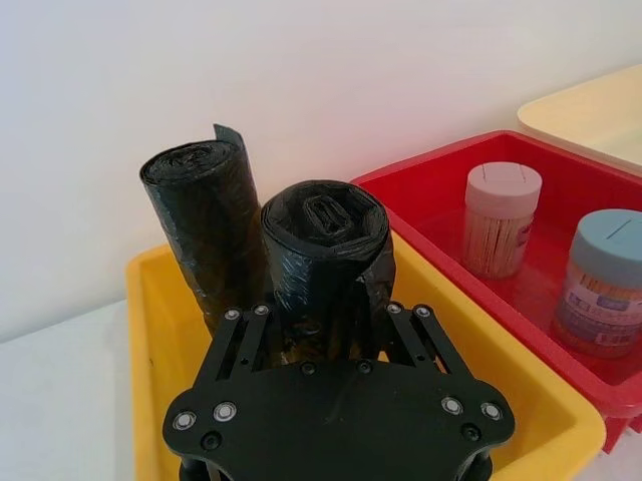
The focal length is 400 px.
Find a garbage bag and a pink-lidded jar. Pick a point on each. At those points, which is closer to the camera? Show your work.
Garbage bag: at (335, 261), depth ≈ 12.1 cm
Pink-lidded jar: at (503, 189), depth ≈ 27.4 cm
Depths: 12.1 < 27.4
Answer: garbage bag
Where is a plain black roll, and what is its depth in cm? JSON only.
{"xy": [199, 184], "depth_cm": 16.4}
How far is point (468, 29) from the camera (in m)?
0.383
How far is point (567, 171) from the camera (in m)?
0.327
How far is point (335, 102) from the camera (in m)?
0.366
